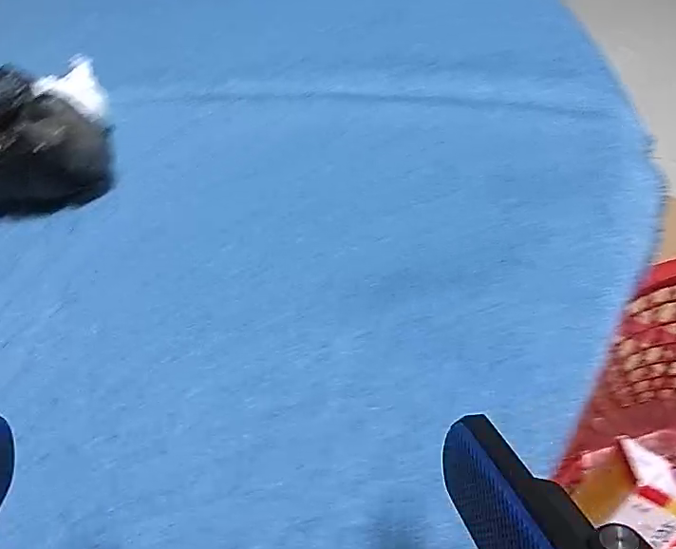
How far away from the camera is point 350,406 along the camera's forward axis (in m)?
0.203

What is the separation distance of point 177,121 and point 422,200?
0.161 m

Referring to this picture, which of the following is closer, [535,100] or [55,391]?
[55,391]

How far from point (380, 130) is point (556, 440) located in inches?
6.95

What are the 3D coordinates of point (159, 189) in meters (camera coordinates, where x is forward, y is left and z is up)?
(0.292, 0.093, 0.044)

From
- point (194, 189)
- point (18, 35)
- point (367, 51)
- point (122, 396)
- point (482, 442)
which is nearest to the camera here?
point (482, 442)

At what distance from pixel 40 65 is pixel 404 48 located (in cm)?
30.6

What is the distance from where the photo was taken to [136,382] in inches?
8.67

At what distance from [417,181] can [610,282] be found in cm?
10.0

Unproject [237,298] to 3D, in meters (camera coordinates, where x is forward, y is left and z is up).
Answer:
(0.239, 0.041, -0.010)

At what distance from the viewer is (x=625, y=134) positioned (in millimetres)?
272

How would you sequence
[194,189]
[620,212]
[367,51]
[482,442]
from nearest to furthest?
[482,442] < [620,212] < [194,189] < [367,51]

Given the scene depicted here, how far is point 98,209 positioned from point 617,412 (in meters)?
0.331

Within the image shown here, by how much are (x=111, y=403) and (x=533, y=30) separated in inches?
12.65

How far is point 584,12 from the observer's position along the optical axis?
1.464m

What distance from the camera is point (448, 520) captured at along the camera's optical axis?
172 mm

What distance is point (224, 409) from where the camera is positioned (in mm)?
208

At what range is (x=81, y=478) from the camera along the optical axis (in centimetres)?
19.5

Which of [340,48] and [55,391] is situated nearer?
[55,391]

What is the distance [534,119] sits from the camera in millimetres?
283

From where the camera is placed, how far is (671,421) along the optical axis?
1.085 ft

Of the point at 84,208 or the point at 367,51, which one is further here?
the point at 367,51

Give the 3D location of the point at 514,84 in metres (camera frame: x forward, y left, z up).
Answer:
(0.303, -0.101, 0.103)
